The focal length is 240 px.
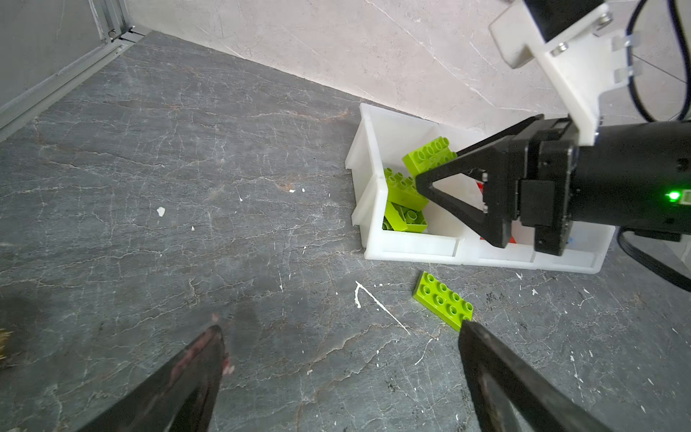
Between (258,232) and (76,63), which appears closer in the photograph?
(258,232)

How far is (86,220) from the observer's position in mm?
206

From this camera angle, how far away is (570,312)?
32.3 centimetres

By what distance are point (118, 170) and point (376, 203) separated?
0.846ft

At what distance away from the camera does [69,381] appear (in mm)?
151

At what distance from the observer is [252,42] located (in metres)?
0.455

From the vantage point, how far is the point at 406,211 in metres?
0.303

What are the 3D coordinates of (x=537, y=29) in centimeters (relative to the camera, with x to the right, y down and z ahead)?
(11.2, -9.5, 14.1)

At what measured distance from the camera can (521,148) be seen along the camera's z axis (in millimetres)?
142

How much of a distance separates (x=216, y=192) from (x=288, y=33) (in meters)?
0.340

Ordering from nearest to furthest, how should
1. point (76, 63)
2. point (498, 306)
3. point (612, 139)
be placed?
point (612, 139), point (498, 306), point (76, 63)

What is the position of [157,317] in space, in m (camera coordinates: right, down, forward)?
(-0.143, 0.080, 0.183)

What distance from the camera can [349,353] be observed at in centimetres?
20.9

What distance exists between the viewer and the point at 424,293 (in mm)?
256

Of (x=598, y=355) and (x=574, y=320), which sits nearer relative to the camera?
(x=598, y=355)

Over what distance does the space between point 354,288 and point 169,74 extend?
1.255 ft

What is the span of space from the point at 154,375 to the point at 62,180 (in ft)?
0.864

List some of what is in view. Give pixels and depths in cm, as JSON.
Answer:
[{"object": "flat lime-green plate", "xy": [443, 301], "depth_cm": 25.8}, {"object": "white scratch", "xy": [377, 306], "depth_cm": 24.3}]
